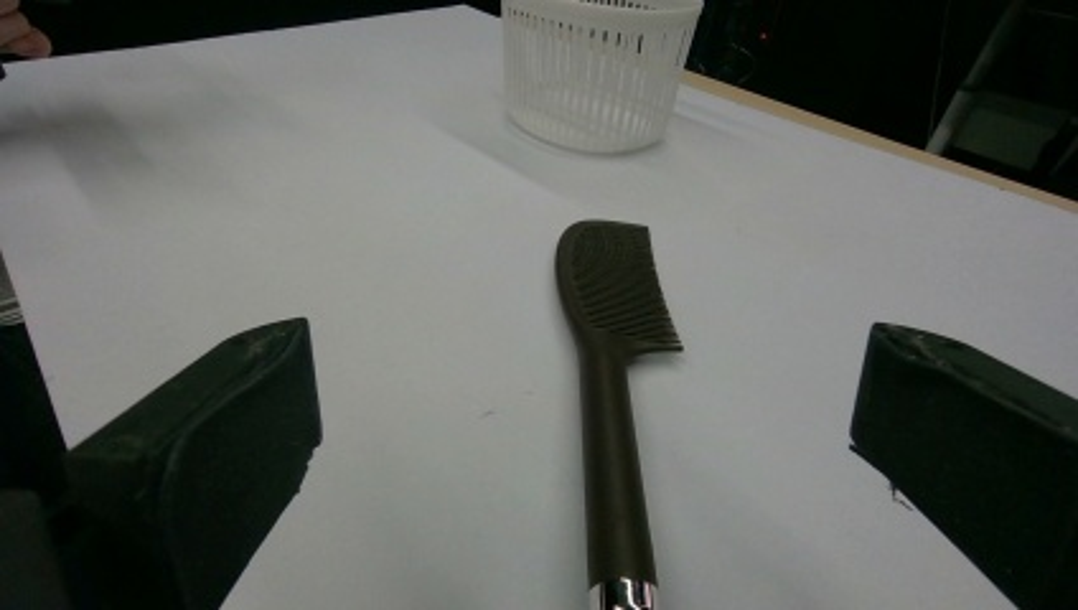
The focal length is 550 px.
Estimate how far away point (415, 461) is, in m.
0.193
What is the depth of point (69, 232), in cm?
28.4
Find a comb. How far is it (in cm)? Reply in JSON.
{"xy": [603, 265], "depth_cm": 27.6}
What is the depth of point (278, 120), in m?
0.402
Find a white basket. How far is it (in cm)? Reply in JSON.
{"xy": [596, 52], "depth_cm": 33.5}
